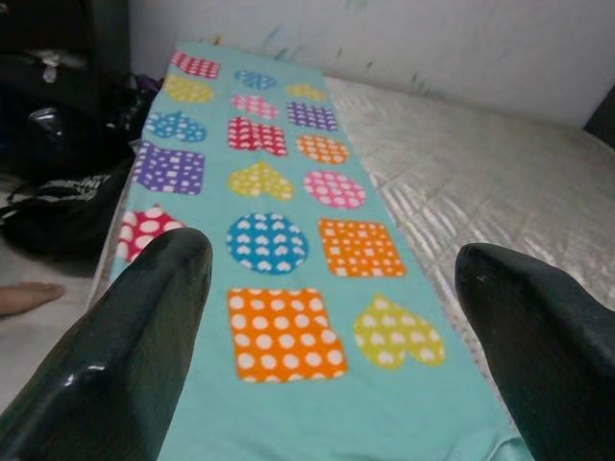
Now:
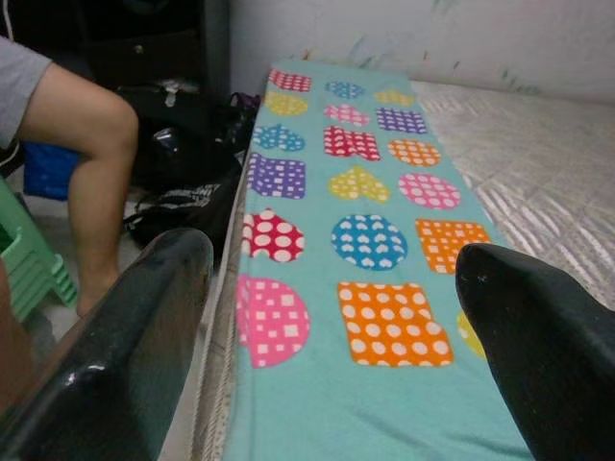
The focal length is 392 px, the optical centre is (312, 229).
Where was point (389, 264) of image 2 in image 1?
[287, 268]
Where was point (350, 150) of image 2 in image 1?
[255, 143]
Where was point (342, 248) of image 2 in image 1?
[238, 250]
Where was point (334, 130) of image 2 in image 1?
[241, 121]
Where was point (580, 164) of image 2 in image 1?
[477, 168]
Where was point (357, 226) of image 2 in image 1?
[256, 226]
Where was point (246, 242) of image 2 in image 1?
[123, 244]
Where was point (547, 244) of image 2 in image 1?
[444, 245]
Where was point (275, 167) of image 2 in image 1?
[169, 159]
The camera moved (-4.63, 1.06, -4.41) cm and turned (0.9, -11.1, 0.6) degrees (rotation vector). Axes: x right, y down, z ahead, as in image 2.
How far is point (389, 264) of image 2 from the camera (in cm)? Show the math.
Same point in image 1: (287, 268)
Lens distortion: small
Without the rotation = (287, 268) rotated by (-0.9, 11.1, -0.6) degrees = (364, 274)
Parallax in x = 364 − 389 = -25 px
Pixels from centre = 364 − 312 = 52 px
Depth = (focal length × move right − pixels from centre × move ahead) ÷ parallax = (392 × (-4.63) − 52 × (-4.41)) ÷ (-25) = (-1814.96 − (-229.32)) ÷ (-25) = -1585.64 ÷ (-25) = 63.4 cm
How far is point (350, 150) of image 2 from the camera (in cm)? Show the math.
Same point in image 1: (255, 143)
Lens distortion: small
Without the rotation = (255, 143) rotated by (-0.9, 11.1, -0.6) degrees = (331, 150)
Parallax in x = 331 − 350 = -19 px
Pixels from centre = 331 − 312 = 19 px
Depth = (focal length × move right − pixels from centre × move ahead) ÷ parallax = (392 × (-4.63) − 19 × (-4.41)) ÷ (-19) = (-1814.96 − (-83.79)) ÷ (-19) = -1731.17 ÷ (-19) = 91.1 cm
